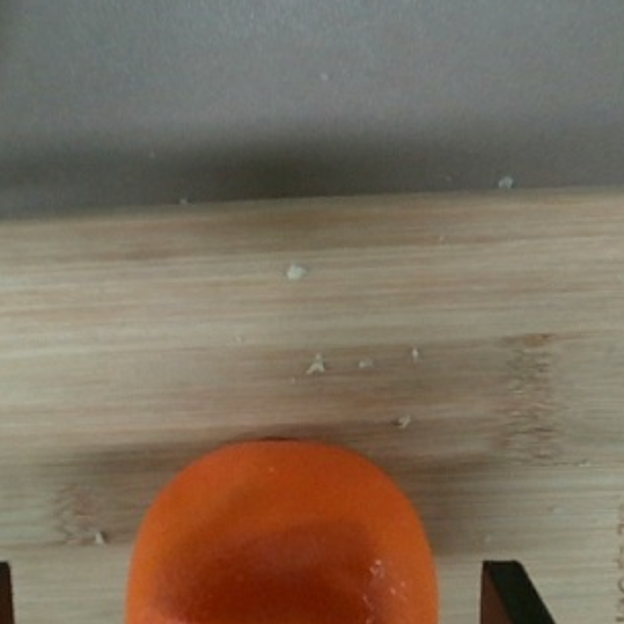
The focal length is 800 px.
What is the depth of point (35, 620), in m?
0.225
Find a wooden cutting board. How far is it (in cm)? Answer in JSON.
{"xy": [530, 352], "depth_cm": 20.3}
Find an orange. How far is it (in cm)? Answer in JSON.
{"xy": [281, 608], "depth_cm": 16.1}
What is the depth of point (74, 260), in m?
0.198
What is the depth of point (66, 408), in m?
0.208
